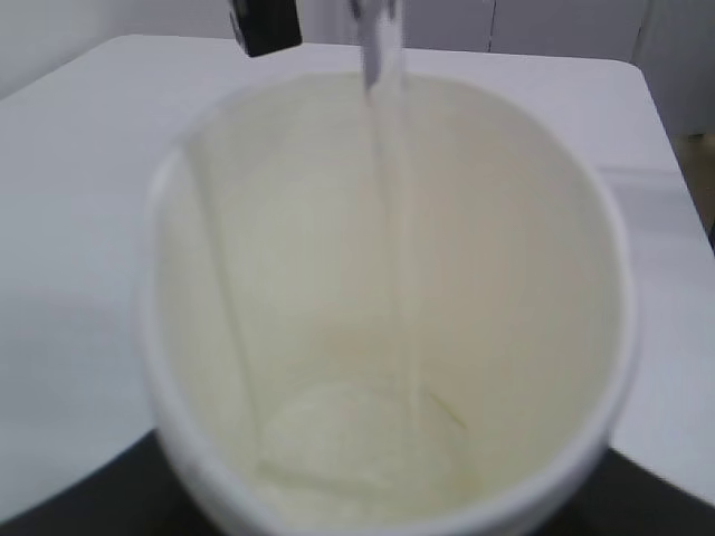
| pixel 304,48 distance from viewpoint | 57.6 centimeters |
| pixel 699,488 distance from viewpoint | 20.2 centimeters |
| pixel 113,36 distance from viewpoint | 62.9 centimeters |
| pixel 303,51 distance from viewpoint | 57.1 centimeters |
